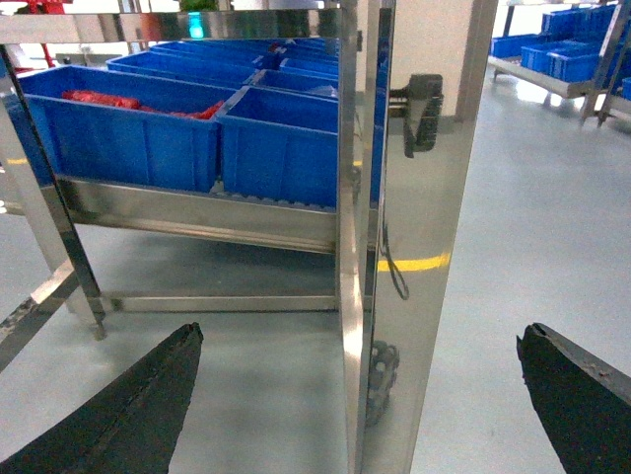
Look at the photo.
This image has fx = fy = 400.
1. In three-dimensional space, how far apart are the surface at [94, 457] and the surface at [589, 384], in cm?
Around 9.0 cm, point to point.
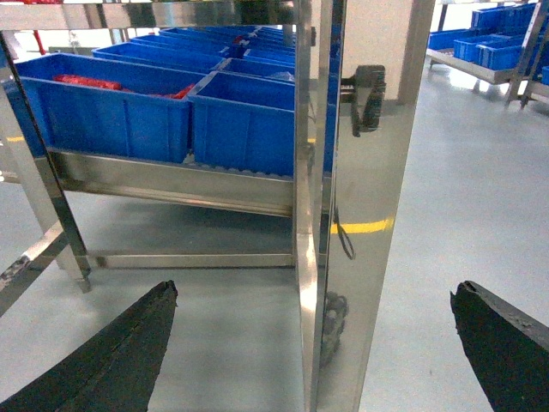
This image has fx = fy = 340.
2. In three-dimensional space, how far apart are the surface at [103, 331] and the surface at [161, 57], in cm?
Around 155.5 cm, point to point.
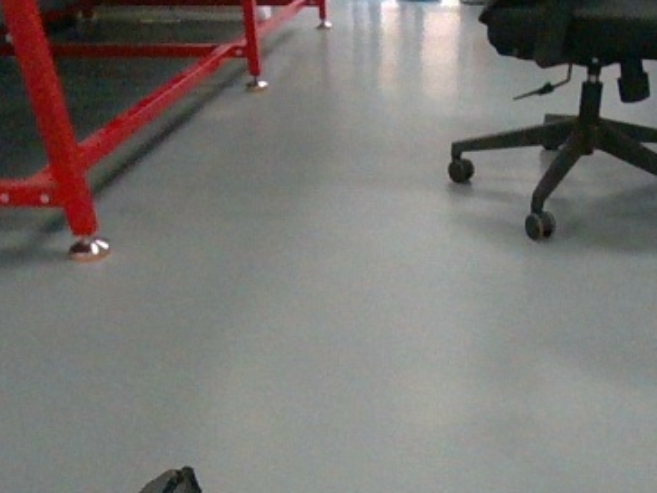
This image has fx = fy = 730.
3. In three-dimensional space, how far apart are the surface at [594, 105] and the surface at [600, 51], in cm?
Around 31.1 cm, point to point.
